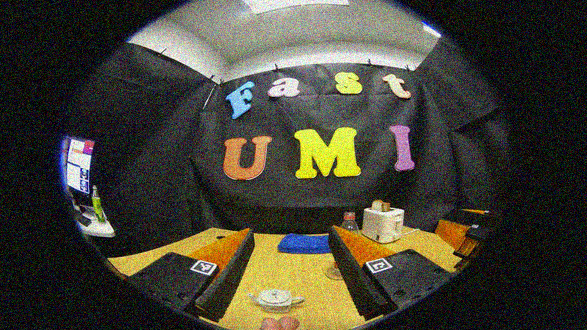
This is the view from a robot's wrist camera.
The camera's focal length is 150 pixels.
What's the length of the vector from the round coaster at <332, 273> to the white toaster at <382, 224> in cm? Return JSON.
{"result_cm": 28.1}

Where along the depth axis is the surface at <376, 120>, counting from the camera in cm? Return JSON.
{"result_cm": 70.4}

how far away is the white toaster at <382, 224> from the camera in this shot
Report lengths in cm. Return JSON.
{"result_cm": 44.1}

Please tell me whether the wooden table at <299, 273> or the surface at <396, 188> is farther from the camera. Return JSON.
{"result": "surface at <396, 188>"}

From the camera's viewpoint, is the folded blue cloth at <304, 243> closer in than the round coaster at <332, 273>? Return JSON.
{"result": false}

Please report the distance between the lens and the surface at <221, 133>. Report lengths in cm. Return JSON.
{"result_cm": 83.7}

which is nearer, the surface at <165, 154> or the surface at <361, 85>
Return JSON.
{"result": "surface at <165, 154>"}

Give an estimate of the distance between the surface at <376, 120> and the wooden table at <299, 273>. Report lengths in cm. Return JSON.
{"result_cm": 86.4}

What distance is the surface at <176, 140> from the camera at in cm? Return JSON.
{"result_cm": 66.5}

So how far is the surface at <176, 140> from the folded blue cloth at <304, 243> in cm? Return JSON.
{"result_cm": 90.4}

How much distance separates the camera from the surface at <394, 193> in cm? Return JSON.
{"result_cm": 62.1}

